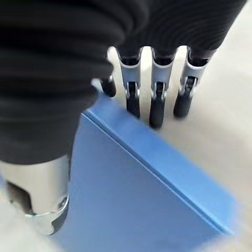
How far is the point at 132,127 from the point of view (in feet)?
0.404

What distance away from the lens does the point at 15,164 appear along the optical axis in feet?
0.200

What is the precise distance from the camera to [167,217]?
4.61 inches

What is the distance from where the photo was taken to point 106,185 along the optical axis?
0.441 feet

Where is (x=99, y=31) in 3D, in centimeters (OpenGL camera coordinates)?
(-0.8, 2.9, -5.2)

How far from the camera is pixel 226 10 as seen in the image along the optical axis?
0.214ft

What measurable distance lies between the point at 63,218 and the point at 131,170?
0.051 metres

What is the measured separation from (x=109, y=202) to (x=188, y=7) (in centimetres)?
13.9

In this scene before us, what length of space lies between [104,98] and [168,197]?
9.0cm

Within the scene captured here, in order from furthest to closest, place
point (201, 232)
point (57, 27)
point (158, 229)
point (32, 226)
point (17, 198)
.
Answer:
1. point (32, 226)
2. point (158, 229)
3. point (201, 232)
4. point (17, 198)
5. point (57, 27)

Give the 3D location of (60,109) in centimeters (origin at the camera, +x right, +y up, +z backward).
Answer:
(-2.2, 0.5, -5.6)

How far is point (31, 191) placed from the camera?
7.1 centimetres

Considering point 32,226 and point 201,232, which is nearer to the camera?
point 201,232

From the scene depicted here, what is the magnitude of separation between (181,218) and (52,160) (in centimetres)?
9.5

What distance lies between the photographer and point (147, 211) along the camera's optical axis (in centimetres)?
12.6

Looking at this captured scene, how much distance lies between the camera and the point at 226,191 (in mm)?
117

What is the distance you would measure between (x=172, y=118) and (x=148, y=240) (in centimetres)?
12.3

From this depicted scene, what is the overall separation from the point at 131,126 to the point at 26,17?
9.2 cm

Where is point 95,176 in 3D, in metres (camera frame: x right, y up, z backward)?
(-0.025, -0.042, -0.136)

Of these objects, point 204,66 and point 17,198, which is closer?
point 17,198

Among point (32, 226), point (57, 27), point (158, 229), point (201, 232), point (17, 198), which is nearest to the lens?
point (57, 27)

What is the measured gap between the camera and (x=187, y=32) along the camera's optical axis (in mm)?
75
